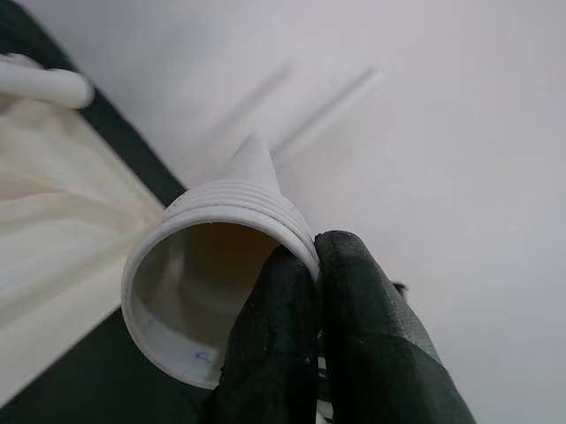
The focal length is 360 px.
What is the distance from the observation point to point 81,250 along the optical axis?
0.367 metres

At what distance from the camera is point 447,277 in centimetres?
81.7

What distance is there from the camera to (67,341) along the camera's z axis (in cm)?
29.0

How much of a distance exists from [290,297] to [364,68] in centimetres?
78.4

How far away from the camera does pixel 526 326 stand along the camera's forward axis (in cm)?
80.6

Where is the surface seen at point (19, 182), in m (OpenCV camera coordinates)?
(-0.285, -0.033, 0.379)

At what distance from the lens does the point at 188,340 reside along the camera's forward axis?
9.6 centimetres

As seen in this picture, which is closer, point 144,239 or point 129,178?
point 144,239

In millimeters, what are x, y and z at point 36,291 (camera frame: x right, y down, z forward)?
(-205, 64, 291)

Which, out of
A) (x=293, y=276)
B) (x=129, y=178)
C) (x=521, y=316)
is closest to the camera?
(x=293, y=276)

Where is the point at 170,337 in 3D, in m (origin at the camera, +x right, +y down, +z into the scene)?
(-0.031, 0.033, 0.094)

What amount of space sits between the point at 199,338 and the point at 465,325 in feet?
2.859

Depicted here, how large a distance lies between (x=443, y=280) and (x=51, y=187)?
769mm

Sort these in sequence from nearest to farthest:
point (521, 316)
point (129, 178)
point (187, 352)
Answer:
point (187, 352) → point (129, 178) → point (521, 316)

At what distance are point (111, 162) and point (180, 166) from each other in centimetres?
26.9

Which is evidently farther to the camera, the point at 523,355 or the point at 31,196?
the point at 523,355

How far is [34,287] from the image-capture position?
0.957 feet

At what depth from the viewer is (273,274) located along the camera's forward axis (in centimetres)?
7.0

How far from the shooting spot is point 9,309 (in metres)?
0.261

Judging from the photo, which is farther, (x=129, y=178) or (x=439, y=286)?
(x=439, y=286)

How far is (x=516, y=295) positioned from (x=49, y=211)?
2.889 ft

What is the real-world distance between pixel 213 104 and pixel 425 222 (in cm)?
54.8

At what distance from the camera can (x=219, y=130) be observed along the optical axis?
32.48 inches
